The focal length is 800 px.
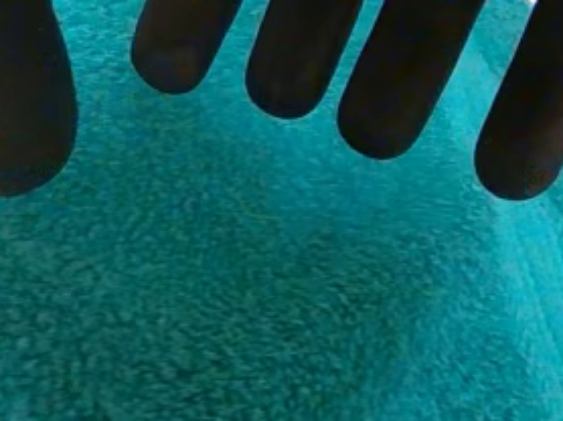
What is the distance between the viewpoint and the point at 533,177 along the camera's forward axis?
12.7cm

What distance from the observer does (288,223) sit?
0.635ft

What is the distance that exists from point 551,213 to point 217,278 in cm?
13.9

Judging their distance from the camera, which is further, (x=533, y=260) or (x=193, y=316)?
(x=533, y=260)

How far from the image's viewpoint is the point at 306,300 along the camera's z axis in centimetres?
17.8

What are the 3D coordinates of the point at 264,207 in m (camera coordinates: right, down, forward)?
(-0.004, -0.001, 0.193)

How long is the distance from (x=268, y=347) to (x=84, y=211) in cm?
4.7

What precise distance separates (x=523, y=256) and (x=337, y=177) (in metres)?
0.063

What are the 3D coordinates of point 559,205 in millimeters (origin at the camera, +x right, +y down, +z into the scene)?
(95, -2, 274)

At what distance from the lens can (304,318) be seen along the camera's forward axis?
0.572ft

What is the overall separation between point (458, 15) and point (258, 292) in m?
0.072

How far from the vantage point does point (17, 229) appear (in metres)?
0.151

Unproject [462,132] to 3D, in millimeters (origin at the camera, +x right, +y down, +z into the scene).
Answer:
(59, -26, 264)

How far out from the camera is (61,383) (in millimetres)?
135

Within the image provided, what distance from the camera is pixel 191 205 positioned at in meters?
0.181

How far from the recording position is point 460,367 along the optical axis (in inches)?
7.52

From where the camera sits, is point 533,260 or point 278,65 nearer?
point 278,65

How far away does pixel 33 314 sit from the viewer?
5.53 inches

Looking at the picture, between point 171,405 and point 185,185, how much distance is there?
57mm

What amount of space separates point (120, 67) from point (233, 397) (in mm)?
90
